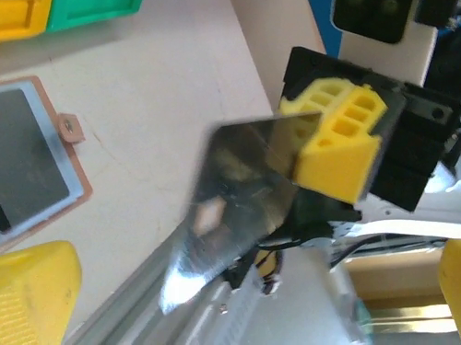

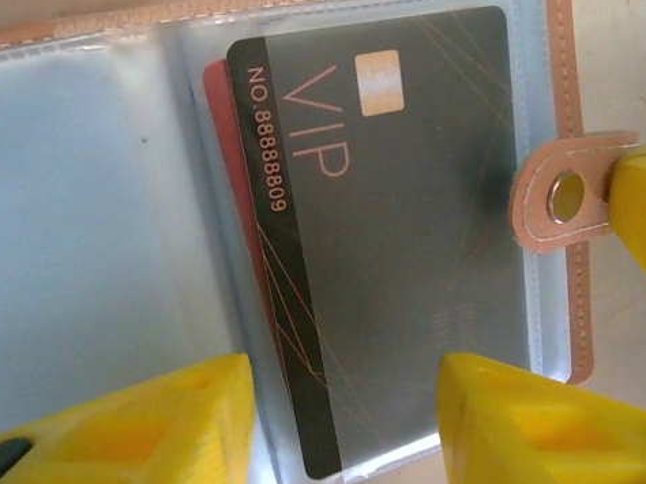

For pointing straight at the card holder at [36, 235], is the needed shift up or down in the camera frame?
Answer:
up
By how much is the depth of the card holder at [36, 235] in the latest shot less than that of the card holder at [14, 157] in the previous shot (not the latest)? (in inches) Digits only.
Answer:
6.1
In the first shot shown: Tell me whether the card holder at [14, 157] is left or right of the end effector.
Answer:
left
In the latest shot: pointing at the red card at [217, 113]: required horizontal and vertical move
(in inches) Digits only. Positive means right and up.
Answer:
(-0.8, 1.7)
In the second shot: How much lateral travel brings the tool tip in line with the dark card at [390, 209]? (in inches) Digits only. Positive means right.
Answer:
0.3
